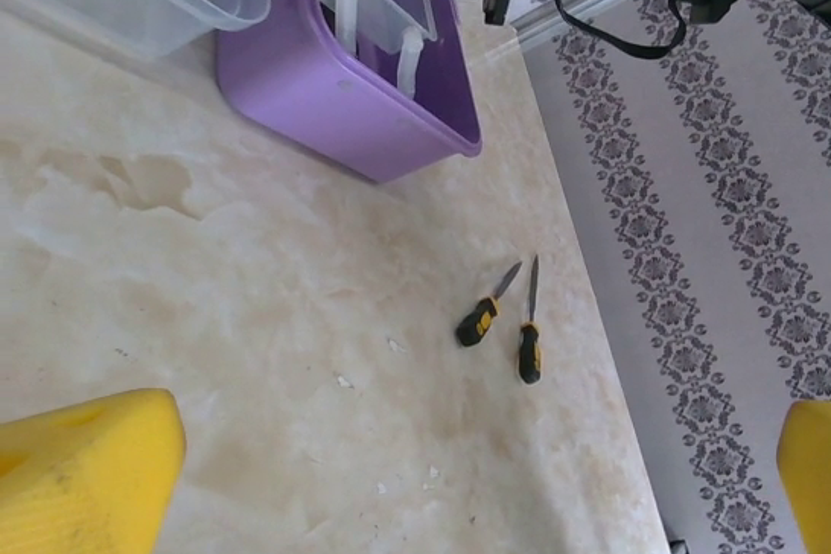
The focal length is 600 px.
Which half of the photo, left or right, would you crop off to keep the part of the purple case located at (285,73)?
=> right
Viewed in portrait after an anticlockwise quarter-turn, does the purple case located at (285,73) lie toward the bottom or top?
=> bottom
